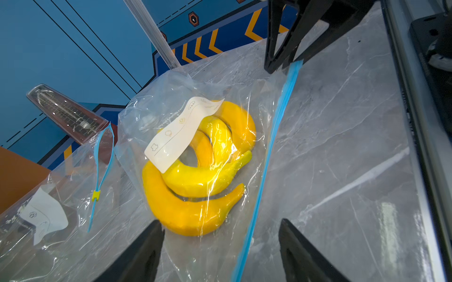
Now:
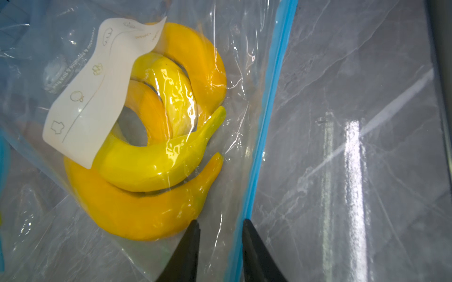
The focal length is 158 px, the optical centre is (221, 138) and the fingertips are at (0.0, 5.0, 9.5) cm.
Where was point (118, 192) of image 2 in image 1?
[171, 194]
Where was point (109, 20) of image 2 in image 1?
[194, 97]
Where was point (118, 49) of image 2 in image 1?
[195, 112]
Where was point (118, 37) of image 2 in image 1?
[196, 106]
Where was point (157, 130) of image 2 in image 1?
[205, 160]
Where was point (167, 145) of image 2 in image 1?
[211, 166]
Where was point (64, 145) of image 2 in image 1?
[155, 157]
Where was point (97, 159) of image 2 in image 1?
[169, 169]
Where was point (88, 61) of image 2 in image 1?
[178, 116]
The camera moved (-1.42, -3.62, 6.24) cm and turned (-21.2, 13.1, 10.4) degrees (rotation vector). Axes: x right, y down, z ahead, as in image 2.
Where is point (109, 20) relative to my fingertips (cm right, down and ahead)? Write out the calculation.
Same point in image 1: (194, 97)
Lens distortion: small, but non-square pixels can throw off triangulation
Depth by eye ~ 14.1 cm
Right of the camera ~ -10.0 cm
Down from the camera ~ -9.9 cm
From the fingertips = (right, down, depth) - fingertips = (-10.0, -9.9, 14.1) - (0.0, 5.0, 9.5) = (-10.0, -14.9, 4.6) cm
Between the fingers? no
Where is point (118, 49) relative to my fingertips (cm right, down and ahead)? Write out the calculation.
Same point in image 1: (195, 112)
Lens distortion: small, but non-square pixels can throw off triangulation
Depth by eye ~ 13.3 cm
Right of the camera ~ -8.7 cm
Down from the camera ~ -7.0 cm
From the fingertips = (right, down, depth) - fingertips = (-8.7, -7.0, 13.3) - (0.0, 5.0, 9.5) = (-8.7, -12.0, 3.8) cm
Between the fingers? no
